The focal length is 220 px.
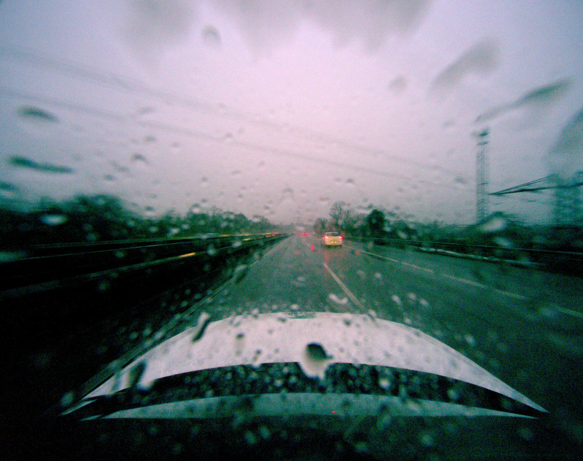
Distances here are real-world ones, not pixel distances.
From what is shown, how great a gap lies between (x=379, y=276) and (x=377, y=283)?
915mm

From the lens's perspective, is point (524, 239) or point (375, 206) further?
point (375, 206)

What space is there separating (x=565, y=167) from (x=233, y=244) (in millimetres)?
44882

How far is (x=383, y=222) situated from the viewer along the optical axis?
35.7 meters

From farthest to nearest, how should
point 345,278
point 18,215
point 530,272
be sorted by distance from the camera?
point 18,215 > point 530,272 > point 345,278

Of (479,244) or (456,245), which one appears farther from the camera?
(456,245)

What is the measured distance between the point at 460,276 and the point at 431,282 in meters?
1.46

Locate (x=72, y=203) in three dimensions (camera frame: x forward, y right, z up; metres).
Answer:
(23.63, -24.15, 2.77)

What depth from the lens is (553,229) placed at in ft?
36.8

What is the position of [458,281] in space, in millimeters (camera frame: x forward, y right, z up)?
(6593, 4929, -1542)

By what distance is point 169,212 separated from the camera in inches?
1416

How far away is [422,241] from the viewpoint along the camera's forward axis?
16760 mm

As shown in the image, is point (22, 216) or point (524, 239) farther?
point (22, 216)

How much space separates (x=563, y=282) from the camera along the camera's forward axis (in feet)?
19.9

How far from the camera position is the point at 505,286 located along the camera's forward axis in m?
5.62

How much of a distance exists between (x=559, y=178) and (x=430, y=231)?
17.7m

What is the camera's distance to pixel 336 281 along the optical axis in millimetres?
6765

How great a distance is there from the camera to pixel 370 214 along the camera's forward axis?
36193 millimetres

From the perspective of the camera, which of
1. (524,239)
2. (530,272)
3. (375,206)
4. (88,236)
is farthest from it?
(375,206)

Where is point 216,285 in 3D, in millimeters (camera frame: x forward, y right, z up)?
(6340, -2306, -1612)

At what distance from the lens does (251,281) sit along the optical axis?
6633 millimetres

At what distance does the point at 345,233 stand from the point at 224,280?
14171 millimetres

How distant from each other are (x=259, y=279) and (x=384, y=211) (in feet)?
103
